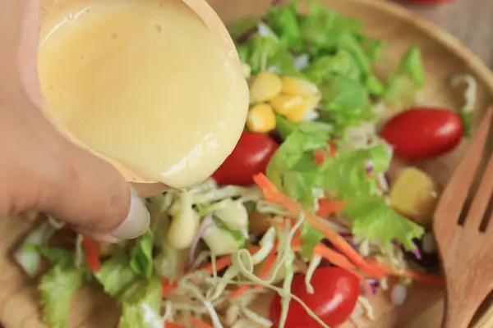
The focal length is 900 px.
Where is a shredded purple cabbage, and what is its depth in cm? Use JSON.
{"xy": [198, 238], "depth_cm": 31.6}
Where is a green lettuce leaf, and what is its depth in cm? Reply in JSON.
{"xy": [301, 171], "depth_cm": 32.1}
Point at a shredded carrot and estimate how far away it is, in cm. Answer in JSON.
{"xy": [314, 222], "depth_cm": 31.5}
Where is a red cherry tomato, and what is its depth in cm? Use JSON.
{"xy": [423, 133], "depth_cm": 33.8}
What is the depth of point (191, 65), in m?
0.279
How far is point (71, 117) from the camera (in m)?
0.272
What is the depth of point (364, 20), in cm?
37.6
